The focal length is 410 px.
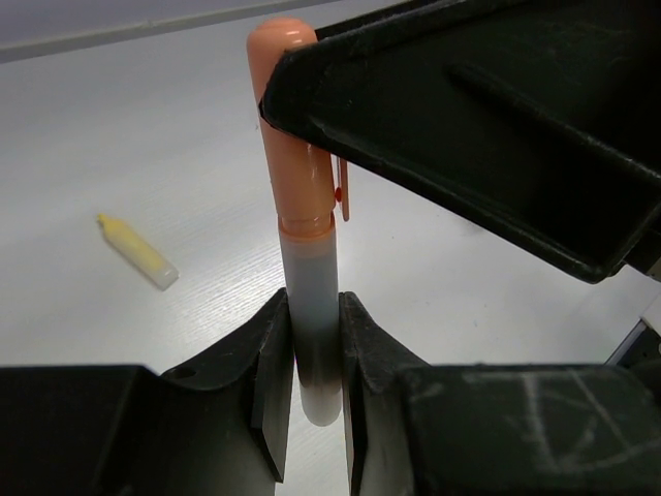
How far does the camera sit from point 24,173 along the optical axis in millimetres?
412

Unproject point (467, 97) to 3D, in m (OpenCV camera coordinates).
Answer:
(0.026, -0.030, 0.078)

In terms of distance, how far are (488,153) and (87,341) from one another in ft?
1.283

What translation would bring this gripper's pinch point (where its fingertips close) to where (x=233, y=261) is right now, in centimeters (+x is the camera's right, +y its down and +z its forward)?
(-10.1, -0.7, 28.6)

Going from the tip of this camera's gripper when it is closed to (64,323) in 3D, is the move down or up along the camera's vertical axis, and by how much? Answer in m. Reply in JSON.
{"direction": "down", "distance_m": 0.047}

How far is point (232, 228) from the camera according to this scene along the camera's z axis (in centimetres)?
45.2

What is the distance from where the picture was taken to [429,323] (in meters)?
0.470

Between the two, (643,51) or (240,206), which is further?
(240,206)

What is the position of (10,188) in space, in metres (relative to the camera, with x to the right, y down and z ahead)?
(-0.324, -0.065, 0.402)

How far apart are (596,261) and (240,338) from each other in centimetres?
8.1

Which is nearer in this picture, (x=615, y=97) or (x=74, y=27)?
(x=615, y=97)

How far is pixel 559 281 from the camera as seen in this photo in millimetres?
557

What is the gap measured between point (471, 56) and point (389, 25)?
17 mm

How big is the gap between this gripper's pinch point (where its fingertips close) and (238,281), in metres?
0.293

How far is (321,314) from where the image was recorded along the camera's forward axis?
0.115 m

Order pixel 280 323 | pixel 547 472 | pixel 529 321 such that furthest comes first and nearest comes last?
pixel 529 321
pixel 280 323
pixel 547 472

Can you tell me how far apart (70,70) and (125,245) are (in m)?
0.254

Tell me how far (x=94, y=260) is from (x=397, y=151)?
40.1 centimetres

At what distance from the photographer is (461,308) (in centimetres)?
49.2

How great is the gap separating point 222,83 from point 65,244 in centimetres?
28.9

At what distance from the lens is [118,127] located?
0.467 m

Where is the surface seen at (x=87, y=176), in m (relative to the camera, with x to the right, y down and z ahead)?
(-0.265, -0.083, 0.431)

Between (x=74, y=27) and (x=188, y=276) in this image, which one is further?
(x=74, y=27)

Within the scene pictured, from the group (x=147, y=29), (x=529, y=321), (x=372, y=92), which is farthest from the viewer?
(x=147, y=29)

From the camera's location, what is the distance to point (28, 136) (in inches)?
16.98

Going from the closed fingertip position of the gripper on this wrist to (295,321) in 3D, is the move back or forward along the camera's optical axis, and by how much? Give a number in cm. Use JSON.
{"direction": "back", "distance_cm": 4.1}

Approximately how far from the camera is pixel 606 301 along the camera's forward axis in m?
0.567
